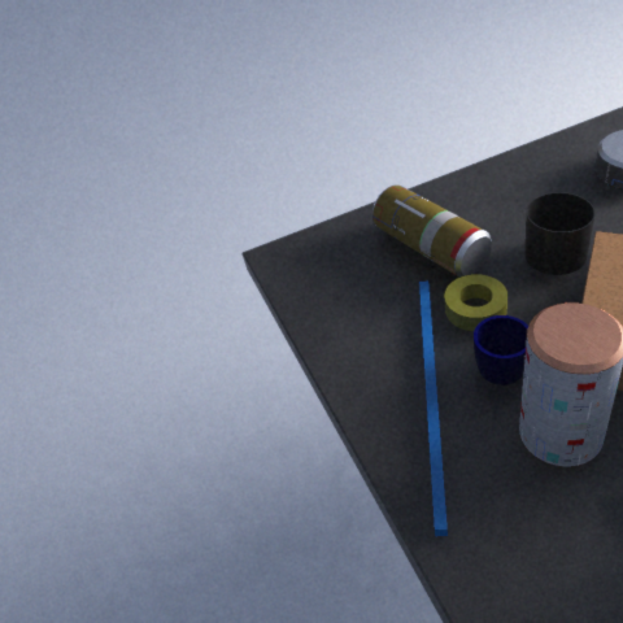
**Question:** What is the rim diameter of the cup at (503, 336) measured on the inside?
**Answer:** 1.7 inches.

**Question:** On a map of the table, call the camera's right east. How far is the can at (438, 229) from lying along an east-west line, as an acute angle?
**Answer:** 53°.

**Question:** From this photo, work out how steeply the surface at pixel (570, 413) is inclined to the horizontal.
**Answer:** 90°.

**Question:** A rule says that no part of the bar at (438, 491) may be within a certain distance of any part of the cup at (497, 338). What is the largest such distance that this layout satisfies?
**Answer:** 1.4 inches.

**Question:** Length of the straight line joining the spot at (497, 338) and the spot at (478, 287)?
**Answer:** 2.8 inches.

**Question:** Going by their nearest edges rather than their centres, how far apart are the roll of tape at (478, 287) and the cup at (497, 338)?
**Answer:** 0.9 inches.

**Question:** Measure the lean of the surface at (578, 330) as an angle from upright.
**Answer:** 90°.

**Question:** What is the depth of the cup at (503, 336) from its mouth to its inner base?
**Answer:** 1.5 inches.

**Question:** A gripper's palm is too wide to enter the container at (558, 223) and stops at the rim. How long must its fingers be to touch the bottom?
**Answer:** 2.1 inches.

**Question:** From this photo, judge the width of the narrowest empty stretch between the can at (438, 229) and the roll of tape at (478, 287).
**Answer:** 0.2 inches.

